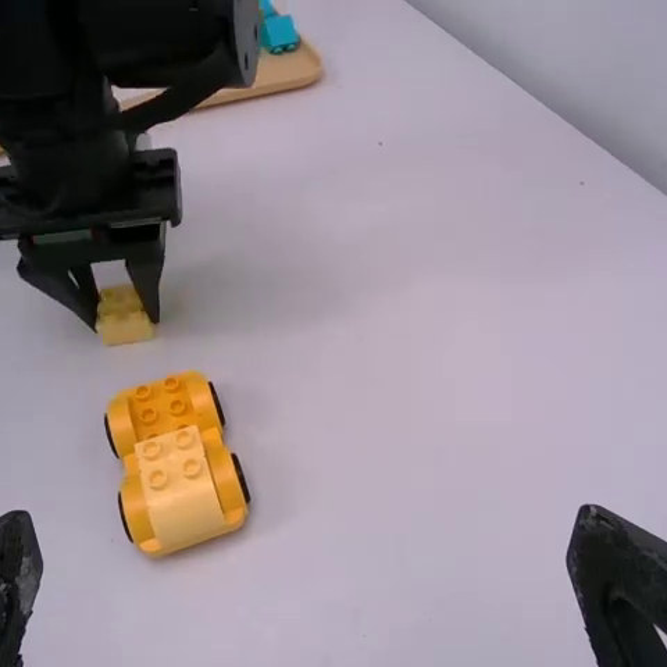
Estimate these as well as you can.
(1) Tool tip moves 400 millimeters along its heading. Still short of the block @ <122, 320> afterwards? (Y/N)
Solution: N
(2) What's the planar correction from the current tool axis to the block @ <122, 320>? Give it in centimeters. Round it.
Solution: left: 11, down: 6
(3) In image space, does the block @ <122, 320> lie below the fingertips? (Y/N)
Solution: N
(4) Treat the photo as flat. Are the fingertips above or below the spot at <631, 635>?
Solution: above
